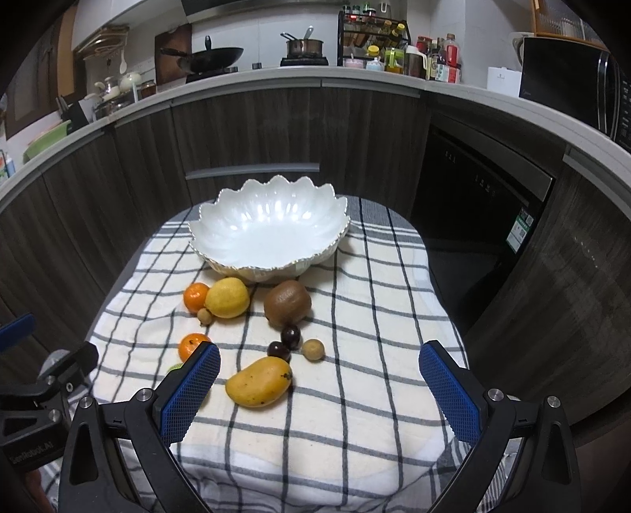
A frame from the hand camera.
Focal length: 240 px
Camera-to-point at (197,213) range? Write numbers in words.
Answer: twenty-one inches
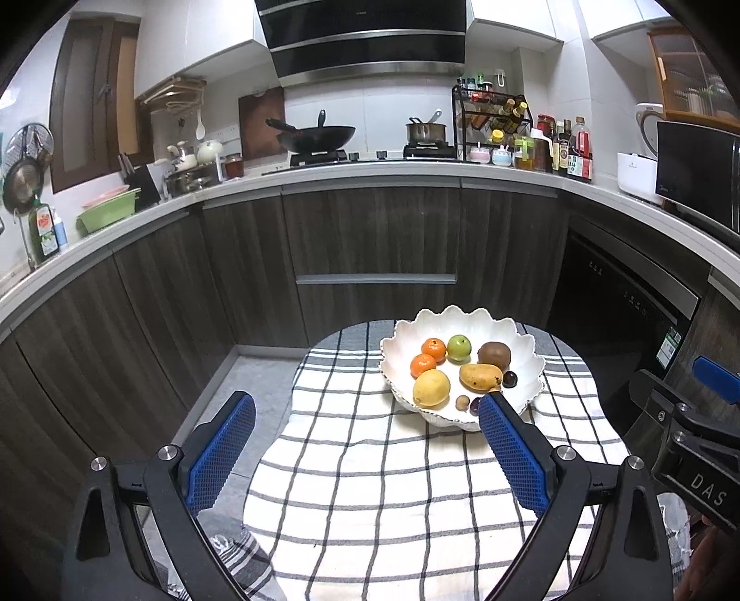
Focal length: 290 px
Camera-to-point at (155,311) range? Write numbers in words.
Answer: thirty inches
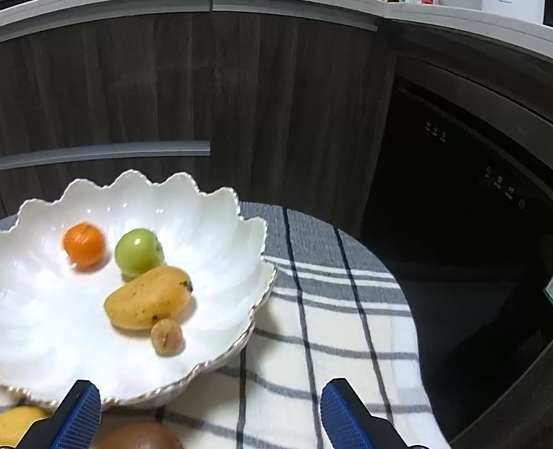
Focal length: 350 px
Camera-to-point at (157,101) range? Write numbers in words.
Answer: twenty-nine inches
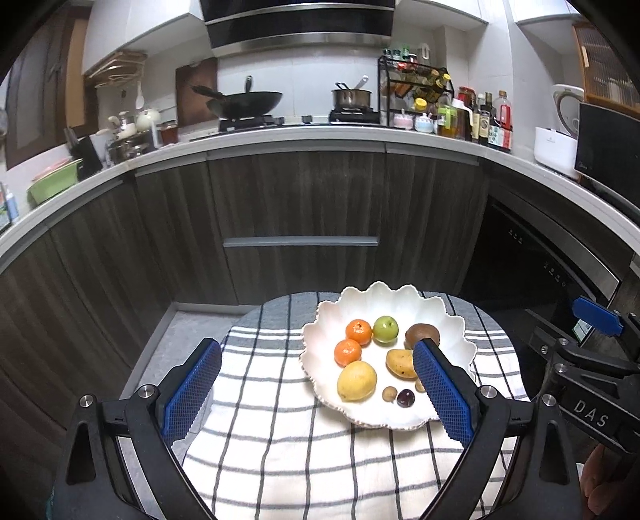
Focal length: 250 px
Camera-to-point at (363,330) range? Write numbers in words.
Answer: sixteen inches
